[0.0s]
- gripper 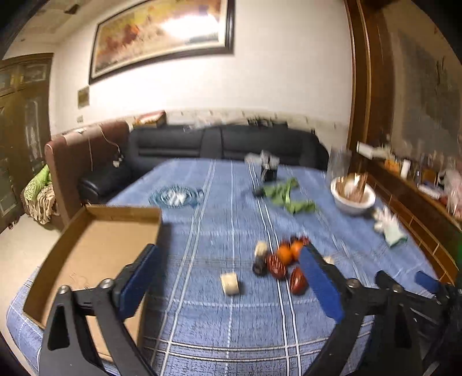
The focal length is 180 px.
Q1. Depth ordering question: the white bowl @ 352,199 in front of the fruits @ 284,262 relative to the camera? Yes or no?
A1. no

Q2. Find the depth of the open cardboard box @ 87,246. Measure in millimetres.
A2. approximately 256 mm

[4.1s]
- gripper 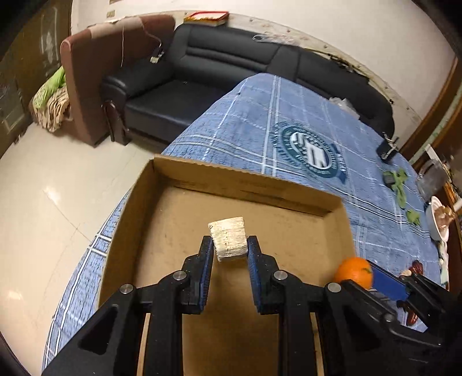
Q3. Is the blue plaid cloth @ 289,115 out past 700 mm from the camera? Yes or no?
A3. no

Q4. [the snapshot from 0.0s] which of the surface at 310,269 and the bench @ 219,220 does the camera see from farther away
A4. the bench @ 219,220

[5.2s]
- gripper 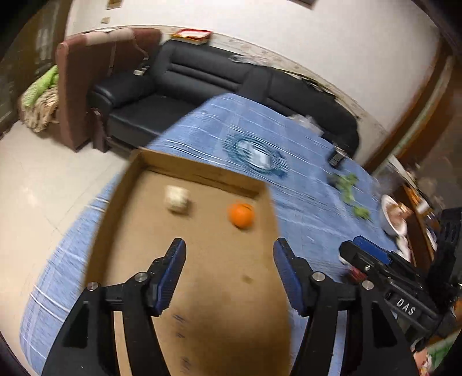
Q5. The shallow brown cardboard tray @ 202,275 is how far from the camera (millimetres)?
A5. approximately 185 mm

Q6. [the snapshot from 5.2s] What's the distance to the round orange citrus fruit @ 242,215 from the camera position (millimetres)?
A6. approximately 232 mm

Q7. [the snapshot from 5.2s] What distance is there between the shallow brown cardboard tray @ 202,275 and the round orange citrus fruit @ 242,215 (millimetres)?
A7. approximately 91 mm

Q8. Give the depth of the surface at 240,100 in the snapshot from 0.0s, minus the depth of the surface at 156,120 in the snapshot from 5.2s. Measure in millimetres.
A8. 500 mm

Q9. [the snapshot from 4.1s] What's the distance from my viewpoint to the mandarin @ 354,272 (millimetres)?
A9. approximately 101 mm

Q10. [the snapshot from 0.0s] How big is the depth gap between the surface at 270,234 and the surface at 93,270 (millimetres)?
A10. approximately 139 mm

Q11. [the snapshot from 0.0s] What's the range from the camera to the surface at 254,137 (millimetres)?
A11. approximately 1350 mm

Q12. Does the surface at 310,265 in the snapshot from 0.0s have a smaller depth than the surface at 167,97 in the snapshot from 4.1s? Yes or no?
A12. yes

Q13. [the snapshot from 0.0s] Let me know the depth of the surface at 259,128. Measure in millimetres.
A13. approximately 1384 mm

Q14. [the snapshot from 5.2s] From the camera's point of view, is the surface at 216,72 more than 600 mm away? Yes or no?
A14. yes

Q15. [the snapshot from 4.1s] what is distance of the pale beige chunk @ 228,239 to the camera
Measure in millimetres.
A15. approximately 109 mm

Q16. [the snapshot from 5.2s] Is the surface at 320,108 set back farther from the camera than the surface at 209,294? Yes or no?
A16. yes

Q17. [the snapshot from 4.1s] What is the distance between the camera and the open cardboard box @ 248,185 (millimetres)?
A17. approximately 162 mm

